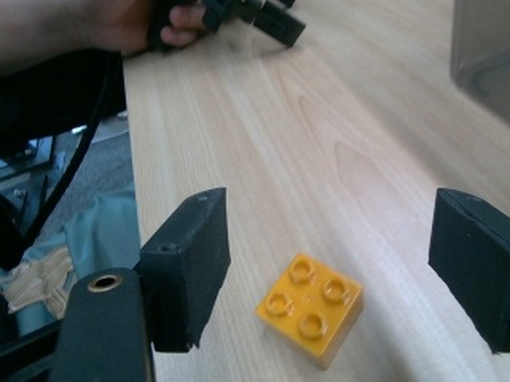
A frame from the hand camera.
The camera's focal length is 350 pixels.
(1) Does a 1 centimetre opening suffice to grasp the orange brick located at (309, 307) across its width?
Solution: no
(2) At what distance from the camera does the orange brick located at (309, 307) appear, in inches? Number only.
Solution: 5.2
